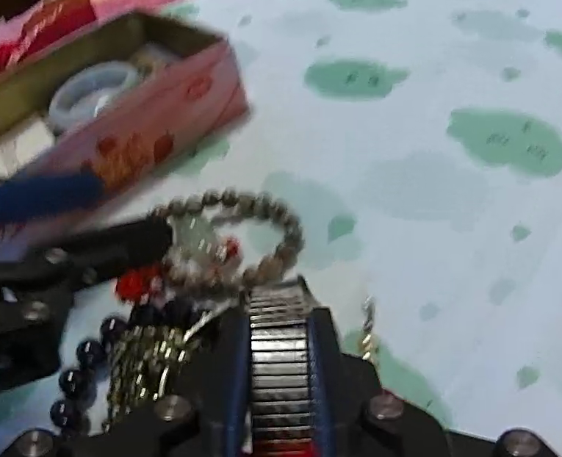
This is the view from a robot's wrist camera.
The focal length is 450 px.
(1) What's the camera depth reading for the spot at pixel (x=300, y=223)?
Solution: 19.5 centimeters
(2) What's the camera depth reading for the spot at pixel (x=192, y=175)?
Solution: 23.5 centimeters
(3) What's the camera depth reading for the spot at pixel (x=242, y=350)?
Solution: 9.6 centimeters
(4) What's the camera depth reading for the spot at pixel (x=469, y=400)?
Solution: 12.8 centimeters
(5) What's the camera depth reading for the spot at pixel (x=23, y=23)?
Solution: 81.7 centimeters
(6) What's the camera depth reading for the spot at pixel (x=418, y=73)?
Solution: 25.0 centimeters
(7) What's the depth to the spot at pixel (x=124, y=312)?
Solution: 18.2 centimeters
